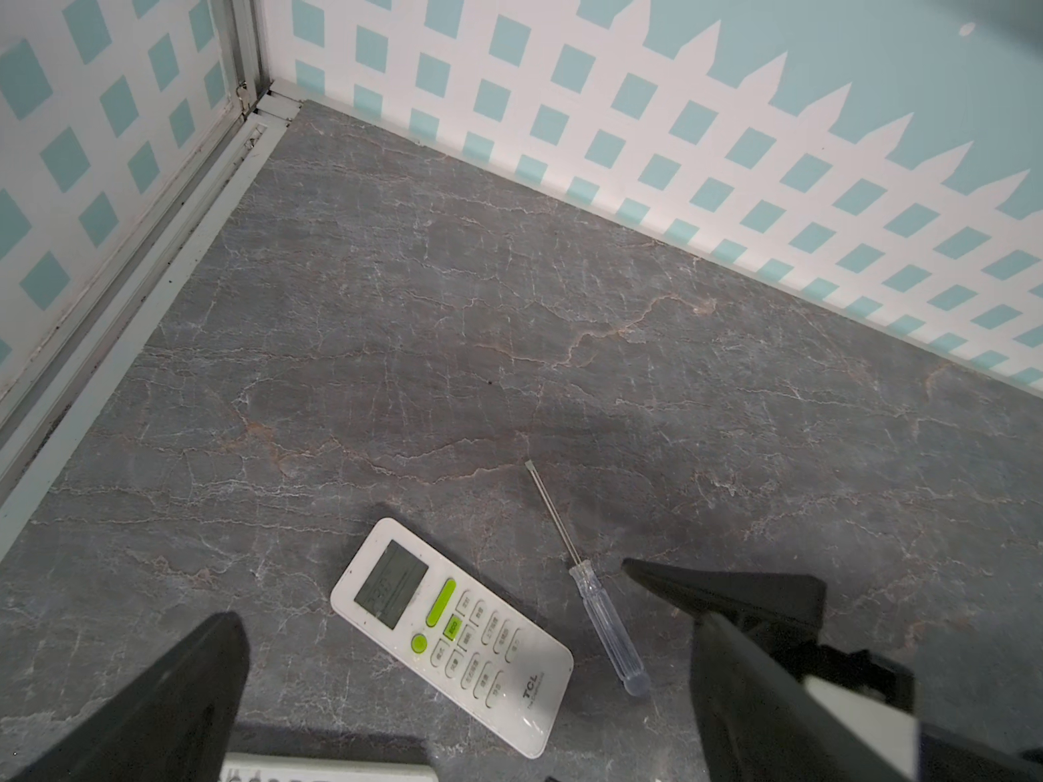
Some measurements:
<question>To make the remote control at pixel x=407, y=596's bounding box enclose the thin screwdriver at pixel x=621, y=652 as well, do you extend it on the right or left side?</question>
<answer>Right.</answer>
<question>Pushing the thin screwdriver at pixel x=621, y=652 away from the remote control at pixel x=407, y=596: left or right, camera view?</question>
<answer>Right.</answer>
